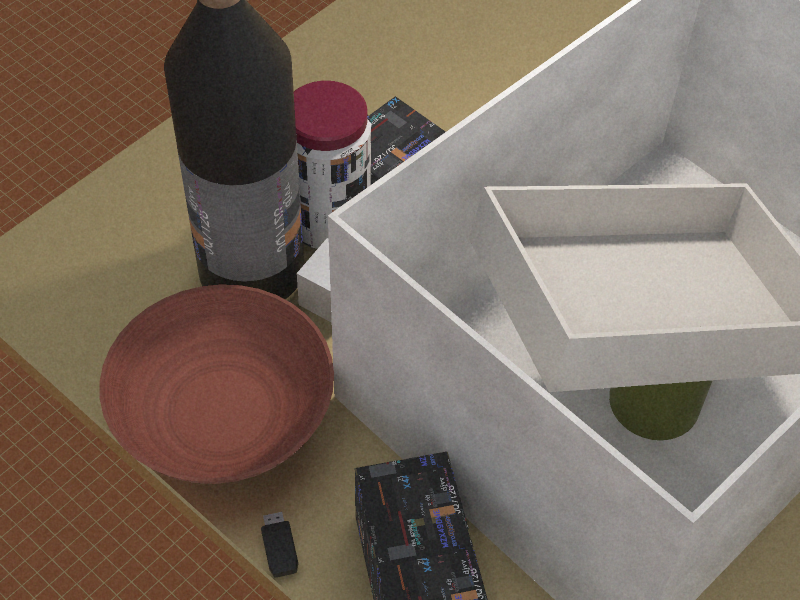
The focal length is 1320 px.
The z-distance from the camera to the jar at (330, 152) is one thousand seventeen millimetres.
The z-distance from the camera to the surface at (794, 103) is one thousand forty-seven millimetres.
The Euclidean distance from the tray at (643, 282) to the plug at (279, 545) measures three hundred twenty-two millimetres.
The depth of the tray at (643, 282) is nine hundred fifty-four millimetres.
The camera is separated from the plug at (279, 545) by nine hundred forty-six millimetres.
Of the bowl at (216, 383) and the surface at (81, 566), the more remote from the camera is the surface at (81, 566).
